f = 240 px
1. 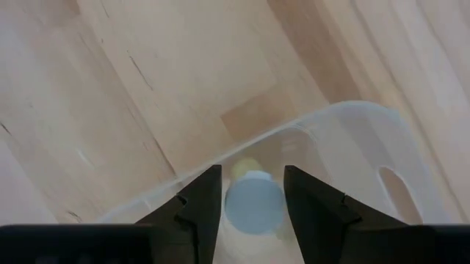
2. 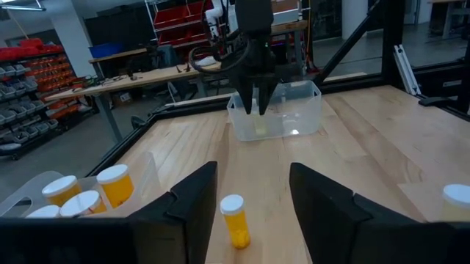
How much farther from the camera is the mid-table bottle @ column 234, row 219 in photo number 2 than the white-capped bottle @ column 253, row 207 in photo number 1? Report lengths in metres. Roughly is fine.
0.17
